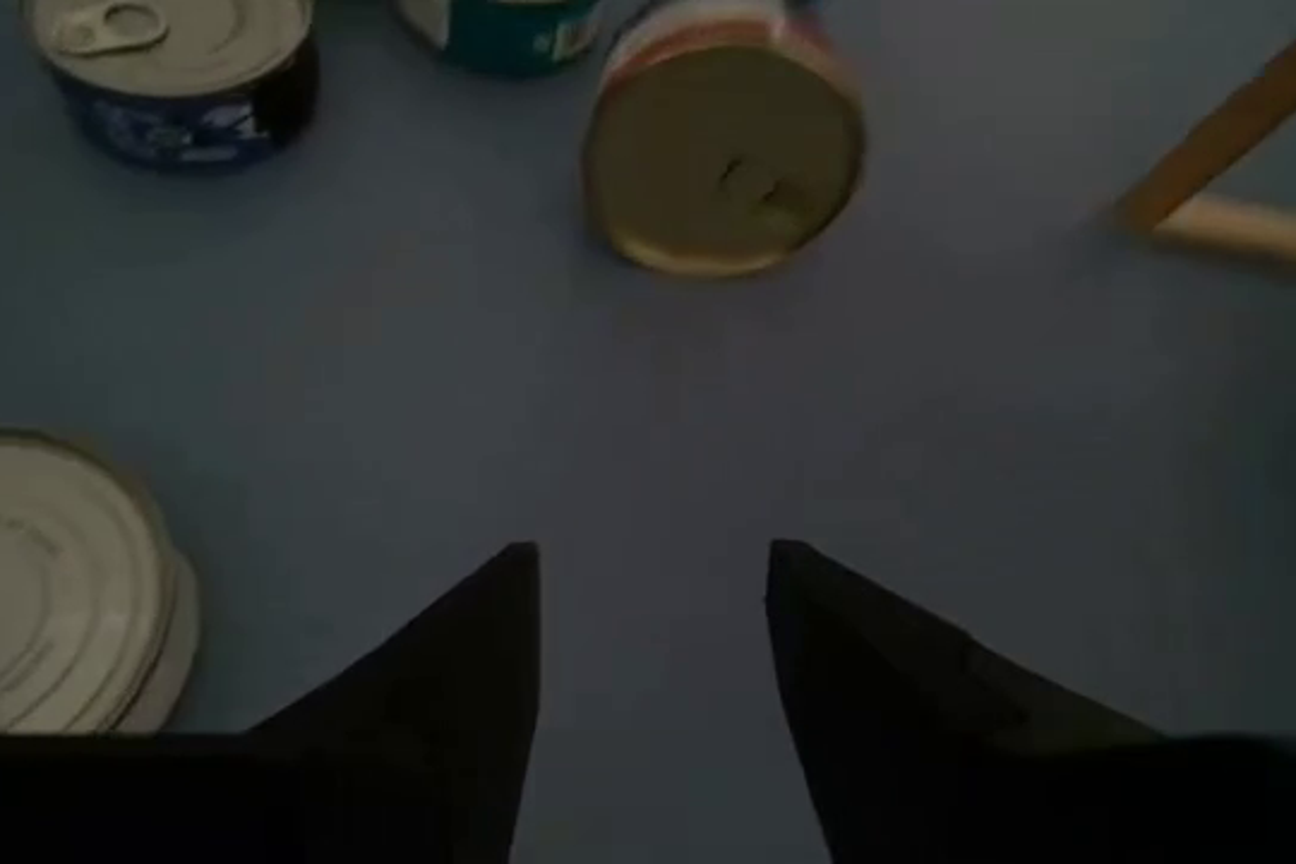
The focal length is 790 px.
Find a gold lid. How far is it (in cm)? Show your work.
Position in the image: (726, 142)
Endpoints: (584, 158), (860, 158)
Apparent size = 860 - 584 = 276 px
True size ≈ 8.3 cm
Distance from the camera = focal length × true size / apparent size = 790 × 8.3 / 276 = 23.8 cm
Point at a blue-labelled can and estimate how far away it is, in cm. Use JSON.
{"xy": [186, 73], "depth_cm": 23.5}
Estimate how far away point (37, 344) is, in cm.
22.0
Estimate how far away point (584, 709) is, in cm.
20.4
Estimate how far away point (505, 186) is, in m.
0.28
